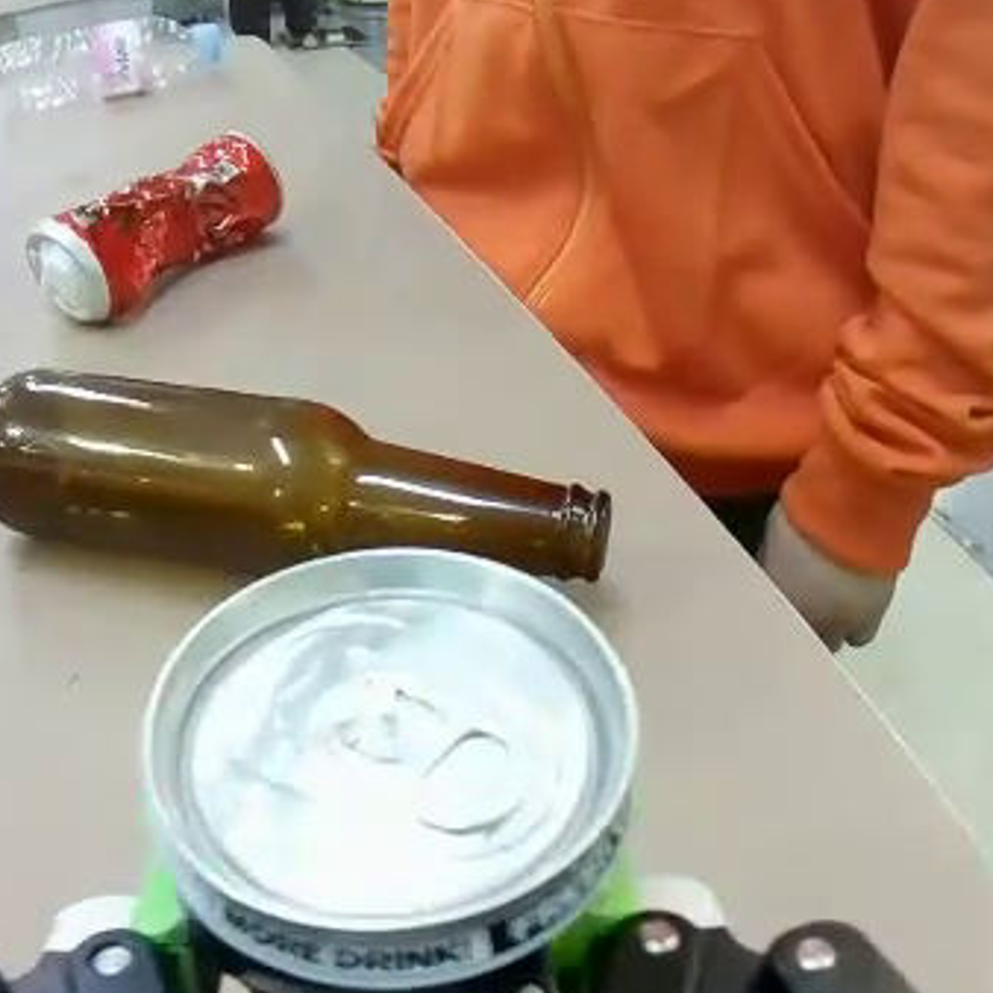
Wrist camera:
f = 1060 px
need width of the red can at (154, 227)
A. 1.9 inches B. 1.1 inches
A
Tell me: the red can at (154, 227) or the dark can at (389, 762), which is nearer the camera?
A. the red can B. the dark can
B
